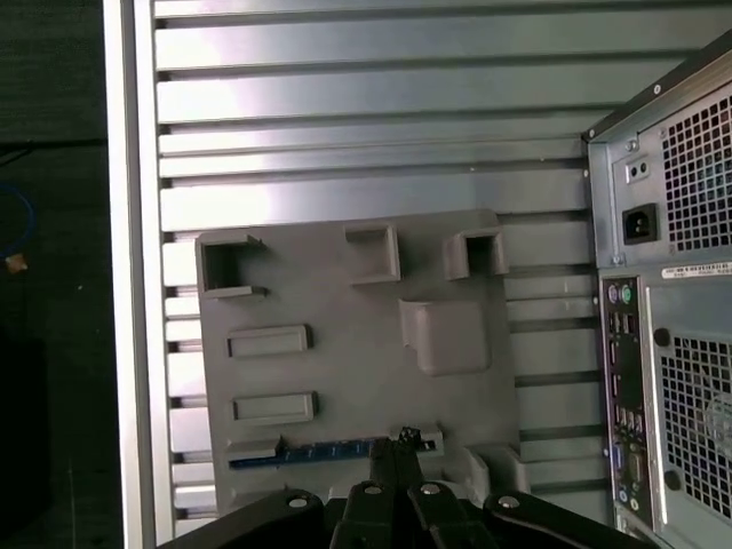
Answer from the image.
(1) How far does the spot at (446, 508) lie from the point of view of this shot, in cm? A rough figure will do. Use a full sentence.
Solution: Seen from the camera, the spot at (446, 508) lies at a depth of 11 centimetres.
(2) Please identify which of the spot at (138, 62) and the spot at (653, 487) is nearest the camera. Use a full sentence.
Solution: Of the two, the spot at (138, 62) and the spot at (653, 487), the one nearest the camera is the spot at (653, 487).
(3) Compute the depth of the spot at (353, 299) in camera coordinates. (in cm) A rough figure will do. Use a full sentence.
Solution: Measured from the camera, the spot at (353, 299) is 32 centimetres away.
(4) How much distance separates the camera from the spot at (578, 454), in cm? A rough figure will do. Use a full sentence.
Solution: The photo places the spot at (578, 454) at a depth of 33 centimetres.
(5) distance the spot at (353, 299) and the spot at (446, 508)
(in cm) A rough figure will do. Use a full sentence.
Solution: Measured point to point, the spot at (353, 299) and the spot at (446, 508) are 22 centimetres apart.
